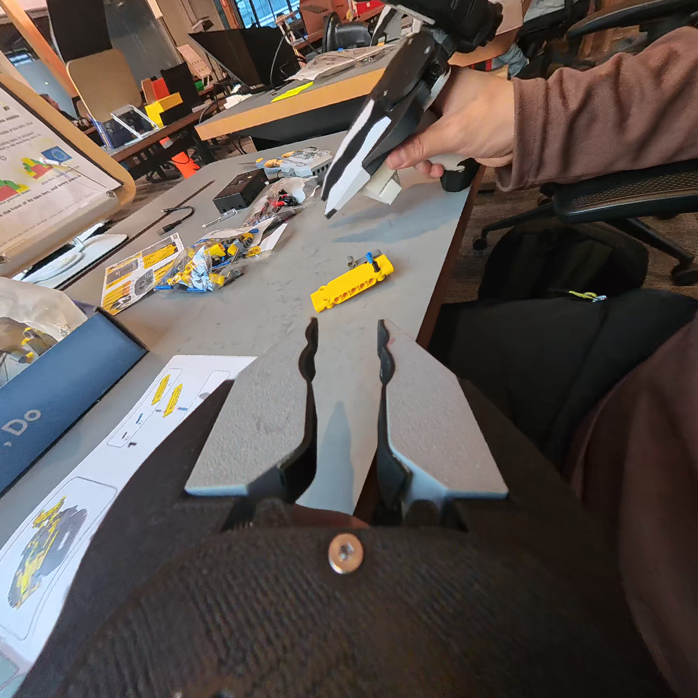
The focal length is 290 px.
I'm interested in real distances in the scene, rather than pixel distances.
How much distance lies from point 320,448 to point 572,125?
310 mm

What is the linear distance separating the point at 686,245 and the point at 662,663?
4.785 feet

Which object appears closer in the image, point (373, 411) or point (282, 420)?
point (282, 420)

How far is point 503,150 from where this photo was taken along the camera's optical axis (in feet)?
0.844

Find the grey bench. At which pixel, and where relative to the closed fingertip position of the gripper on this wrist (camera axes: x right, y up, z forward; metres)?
(245, 313), offset (-0.099, 0.019, 0.129)

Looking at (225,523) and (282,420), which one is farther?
(282,420)

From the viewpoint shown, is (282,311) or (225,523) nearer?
(225,523)

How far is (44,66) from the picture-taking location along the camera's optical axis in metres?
4.889

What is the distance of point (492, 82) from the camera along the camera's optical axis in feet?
0.787

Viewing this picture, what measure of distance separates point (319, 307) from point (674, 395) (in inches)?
8.94

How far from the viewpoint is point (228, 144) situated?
475.9 centimetres

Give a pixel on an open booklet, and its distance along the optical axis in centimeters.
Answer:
[113,453], 20.4 centimeters

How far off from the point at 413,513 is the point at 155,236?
629 millimetres

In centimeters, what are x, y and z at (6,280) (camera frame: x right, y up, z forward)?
(-23.8, 4.7, 20.4)

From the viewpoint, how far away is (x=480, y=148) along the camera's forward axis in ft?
0.851

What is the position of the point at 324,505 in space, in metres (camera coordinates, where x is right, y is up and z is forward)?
(-0.012, -0.079, 0.147)

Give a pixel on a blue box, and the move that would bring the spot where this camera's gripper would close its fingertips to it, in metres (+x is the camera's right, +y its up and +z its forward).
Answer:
[56,381], offset (-0.227, -0.040, 0.076)

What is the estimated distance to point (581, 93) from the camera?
0.221 m

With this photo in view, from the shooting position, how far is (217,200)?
1.595 ft

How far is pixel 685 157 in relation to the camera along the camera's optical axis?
229 millimetres
